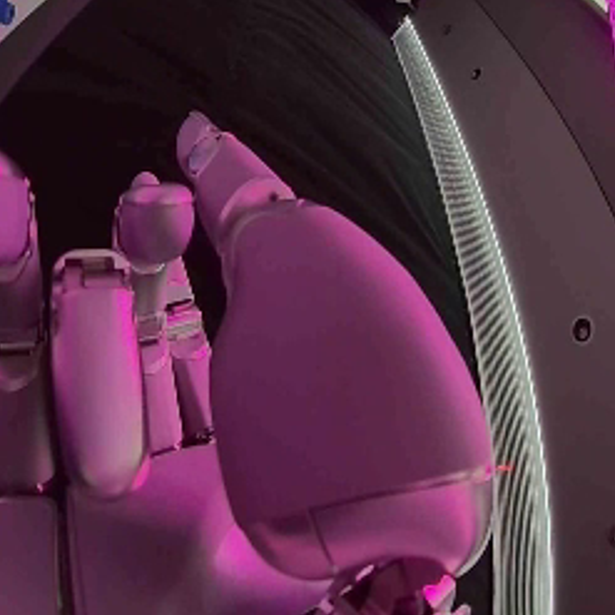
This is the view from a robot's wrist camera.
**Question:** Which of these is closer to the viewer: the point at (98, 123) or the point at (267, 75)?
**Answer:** point at (98, 123)

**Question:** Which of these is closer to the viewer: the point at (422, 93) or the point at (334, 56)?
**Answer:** point at (334, 56)

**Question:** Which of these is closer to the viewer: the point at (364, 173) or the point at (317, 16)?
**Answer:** point at (364, 173)

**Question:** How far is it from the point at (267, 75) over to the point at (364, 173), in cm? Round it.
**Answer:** 49

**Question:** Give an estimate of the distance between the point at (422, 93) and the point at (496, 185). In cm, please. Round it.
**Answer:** 97

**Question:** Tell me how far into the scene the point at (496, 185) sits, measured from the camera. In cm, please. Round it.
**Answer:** 156

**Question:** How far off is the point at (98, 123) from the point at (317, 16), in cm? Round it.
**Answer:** 163

